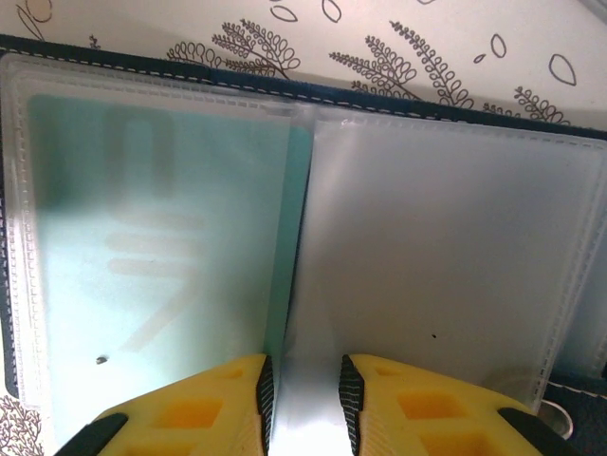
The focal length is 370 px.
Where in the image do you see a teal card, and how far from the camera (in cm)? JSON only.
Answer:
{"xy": [143, 247], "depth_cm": 8.5}

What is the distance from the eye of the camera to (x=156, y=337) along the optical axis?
0.09 m

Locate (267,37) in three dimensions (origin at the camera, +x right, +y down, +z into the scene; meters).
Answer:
(-0.008, -0.042, 0.081)

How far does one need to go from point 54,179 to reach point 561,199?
0.364ft

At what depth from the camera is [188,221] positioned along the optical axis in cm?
8.2

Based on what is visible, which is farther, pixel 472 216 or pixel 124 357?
pixel 124 357

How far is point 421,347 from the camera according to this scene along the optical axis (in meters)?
0.08

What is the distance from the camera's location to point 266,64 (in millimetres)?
82

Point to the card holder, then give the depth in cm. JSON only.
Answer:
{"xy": [455, 238], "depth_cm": 7.7}

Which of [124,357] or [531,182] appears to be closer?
[531,182]

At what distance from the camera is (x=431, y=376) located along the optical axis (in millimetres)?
75

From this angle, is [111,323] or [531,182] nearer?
[531,182]

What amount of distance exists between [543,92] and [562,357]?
0.06m

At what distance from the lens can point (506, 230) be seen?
0.07m

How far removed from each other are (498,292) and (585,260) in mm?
19

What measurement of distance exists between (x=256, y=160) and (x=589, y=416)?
0.09 m

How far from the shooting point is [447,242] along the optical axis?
0.08 metres

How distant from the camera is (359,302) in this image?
82 millimetres

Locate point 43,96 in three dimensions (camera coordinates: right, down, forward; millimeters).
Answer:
(-59, -29, 82)
